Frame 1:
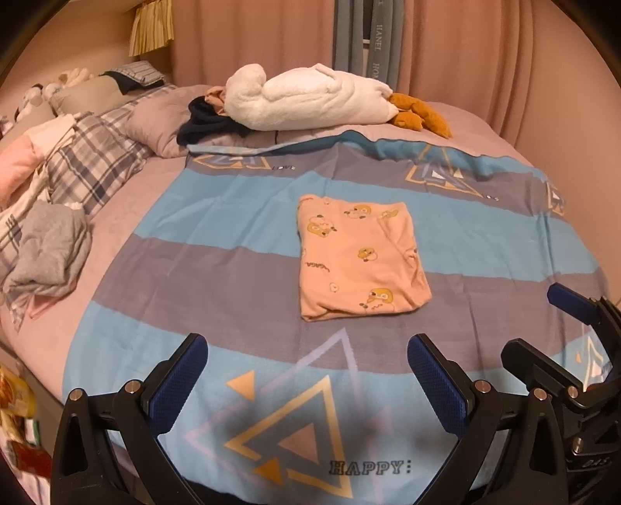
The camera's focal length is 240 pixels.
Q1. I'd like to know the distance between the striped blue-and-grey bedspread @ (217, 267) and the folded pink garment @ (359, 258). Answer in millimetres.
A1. 205 mm.

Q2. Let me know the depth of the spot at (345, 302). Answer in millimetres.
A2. 278 mm.

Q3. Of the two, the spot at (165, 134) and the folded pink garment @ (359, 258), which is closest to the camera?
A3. The folded pink garment @ (359, 258).

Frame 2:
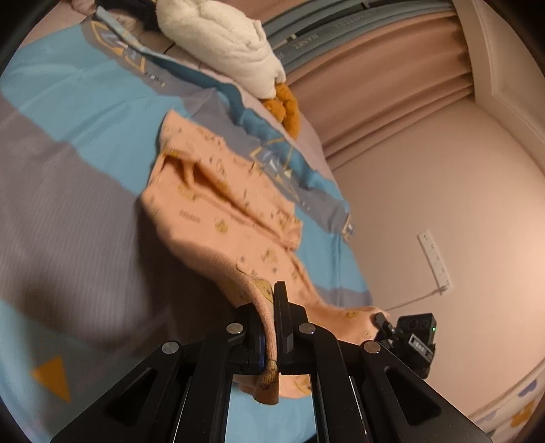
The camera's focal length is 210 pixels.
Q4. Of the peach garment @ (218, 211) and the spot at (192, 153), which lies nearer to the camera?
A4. The spot at (192, 153).

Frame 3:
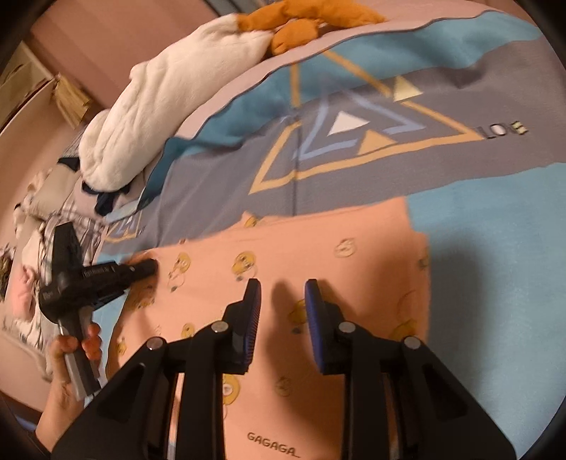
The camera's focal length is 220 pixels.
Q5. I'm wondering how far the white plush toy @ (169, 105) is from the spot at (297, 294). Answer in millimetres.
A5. 351 mm.

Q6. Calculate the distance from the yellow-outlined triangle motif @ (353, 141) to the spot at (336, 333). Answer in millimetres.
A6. 162 mm.

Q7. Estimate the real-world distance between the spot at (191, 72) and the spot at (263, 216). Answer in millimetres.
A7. 296 mm.

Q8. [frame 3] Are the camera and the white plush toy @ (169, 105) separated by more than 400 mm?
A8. No.

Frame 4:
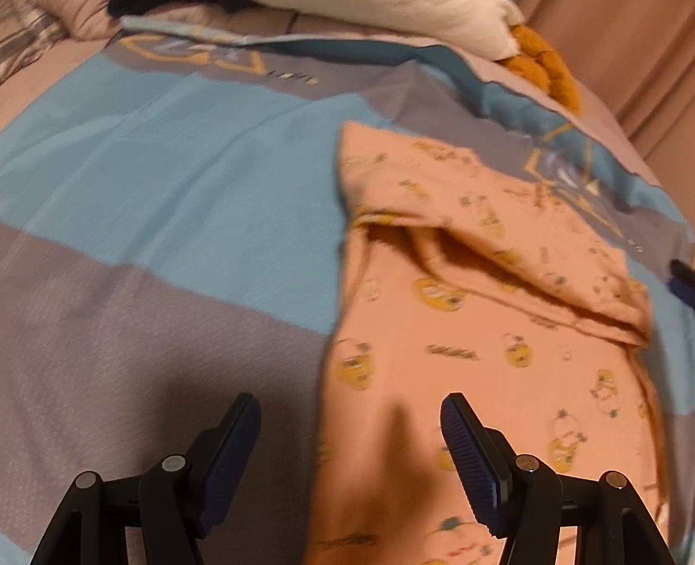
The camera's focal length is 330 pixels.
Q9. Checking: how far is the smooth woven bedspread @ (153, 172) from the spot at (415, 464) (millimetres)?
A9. 234 mm.

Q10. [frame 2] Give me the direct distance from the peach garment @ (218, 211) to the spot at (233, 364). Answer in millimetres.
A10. 252 mm.

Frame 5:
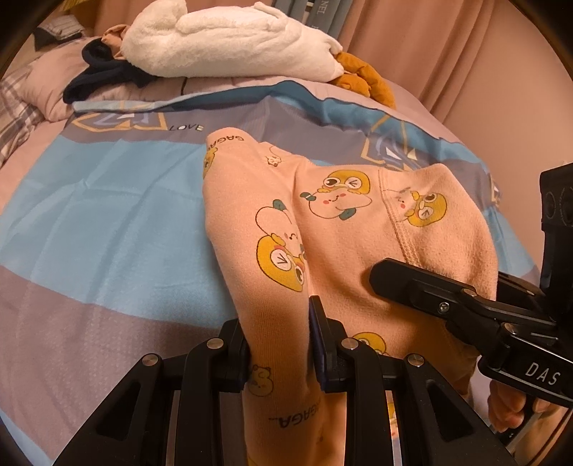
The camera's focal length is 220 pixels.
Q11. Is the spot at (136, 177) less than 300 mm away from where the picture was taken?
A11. Yes.

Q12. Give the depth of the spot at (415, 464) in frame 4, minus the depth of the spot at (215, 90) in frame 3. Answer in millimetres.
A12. -168 mm.

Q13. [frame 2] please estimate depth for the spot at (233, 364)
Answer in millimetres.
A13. 64 mm.

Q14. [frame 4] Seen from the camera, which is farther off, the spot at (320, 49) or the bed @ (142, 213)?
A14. The spot at (320, 49).

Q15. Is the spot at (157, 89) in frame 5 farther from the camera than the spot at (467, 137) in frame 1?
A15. No.

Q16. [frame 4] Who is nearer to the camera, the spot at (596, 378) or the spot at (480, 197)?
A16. The spot at (596, 378).

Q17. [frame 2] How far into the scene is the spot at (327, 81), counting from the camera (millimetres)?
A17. 1027 mm.

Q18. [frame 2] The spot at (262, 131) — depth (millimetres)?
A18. 539 mm.

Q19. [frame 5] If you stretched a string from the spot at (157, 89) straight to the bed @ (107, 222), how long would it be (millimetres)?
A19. 345 mm.

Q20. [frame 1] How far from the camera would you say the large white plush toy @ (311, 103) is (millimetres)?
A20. 505 mm.

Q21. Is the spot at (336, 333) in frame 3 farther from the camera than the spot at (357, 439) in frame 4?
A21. No.

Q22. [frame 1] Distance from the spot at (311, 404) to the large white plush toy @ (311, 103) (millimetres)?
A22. 626 mm.

